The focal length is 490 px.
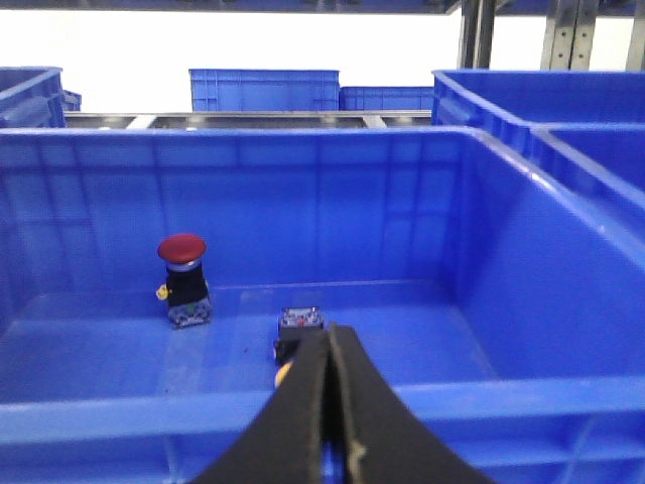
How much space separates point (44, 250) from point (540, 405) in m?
0.429

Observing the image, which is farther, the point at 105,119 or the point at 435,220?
the point at 105,119

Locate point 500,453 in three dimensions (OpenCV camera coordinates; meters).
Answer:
(0.060, 0.076, 0.171)

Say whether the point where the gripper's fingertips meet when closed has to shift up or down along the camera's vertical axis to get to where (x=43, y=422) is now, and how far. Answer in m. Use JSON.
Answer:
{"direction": "down", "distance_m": 0.023}

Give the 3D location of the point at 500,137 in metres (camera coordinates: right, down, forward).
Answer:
(0.170, -0.092, 0.485)

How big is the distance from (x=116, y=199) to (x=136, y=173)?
0.030 meters

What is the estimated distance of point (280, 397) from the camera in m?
0.084

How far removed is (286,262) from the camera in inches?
18.35

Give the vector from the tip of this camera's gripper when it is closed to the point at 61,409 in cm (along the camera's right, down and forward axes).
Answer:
(-7.9, 2.1, 3.0)

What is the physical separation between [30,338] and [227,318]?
157 millimetres

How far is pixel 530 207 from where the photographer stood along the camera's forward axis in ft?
1.070

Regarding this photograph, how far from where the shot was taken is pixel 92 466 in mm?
156

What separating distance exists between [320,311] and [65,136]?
0.842ft

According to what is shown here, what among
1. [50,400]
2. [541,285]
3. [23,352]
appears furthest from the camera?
[23,352]

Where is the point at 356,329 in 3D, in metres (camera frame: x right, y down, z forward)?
(0.026, 0.084, 0.425)

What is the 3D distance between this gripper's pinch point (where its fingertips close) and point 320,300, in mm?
342

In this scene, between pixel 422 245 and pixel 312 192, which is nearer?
pixel 312 192

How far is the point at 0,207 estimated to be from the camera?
0.408m

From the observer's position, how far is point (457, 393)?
155mm

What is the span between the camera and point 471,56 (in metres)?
1.498

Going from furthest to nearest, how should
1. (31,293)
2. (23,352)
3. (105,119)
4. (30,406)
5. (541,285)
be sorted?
(105,119) > (31,293) > (23,352) > (541,285) > (30,406)

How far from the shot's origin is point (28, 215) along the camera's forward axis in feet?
1.394

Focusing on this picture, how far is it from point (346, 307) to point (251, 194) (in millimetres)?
133

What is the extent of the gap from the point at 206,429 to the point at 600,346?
211 mm

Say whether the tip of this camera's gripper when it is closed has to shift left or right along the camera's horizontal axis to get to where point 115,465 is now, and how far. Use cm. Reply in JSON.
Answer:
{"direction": "left", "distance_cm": 6.7}

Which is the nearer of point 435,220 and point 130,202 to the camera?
point 130,202

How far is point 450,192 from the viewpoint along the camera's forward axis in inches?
17.51
